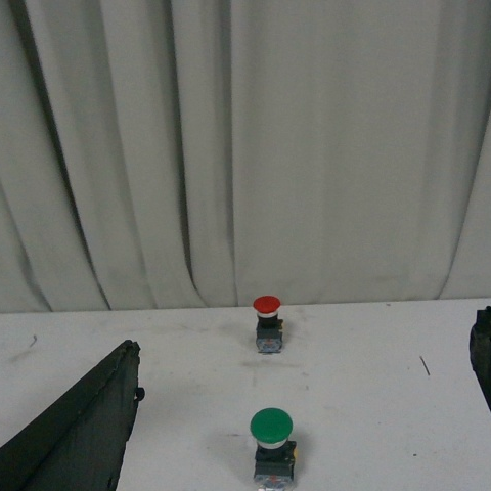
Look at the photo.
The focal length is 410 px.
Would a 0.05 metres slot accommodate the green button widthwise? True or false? True
